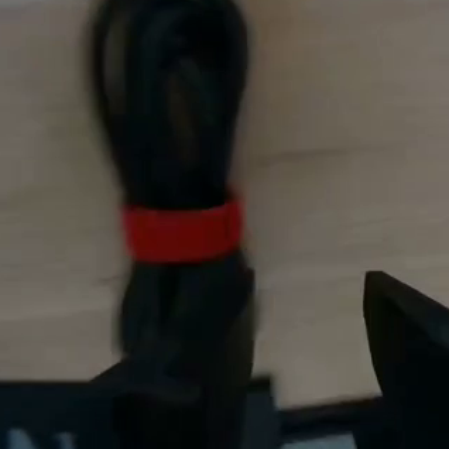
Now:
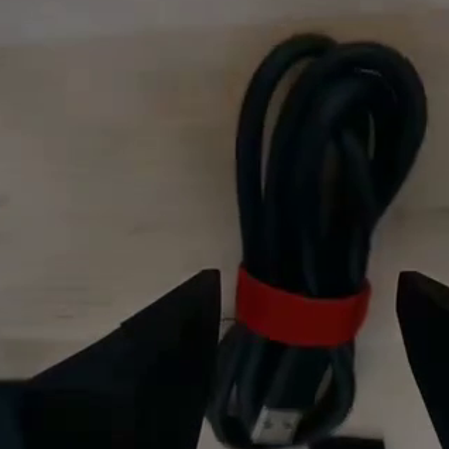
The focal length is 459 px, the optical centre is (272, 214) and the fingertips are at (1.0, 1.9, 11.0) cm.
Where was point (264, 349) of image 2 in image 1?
[159, 279]
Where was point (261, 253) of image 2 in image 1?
[135, 182]
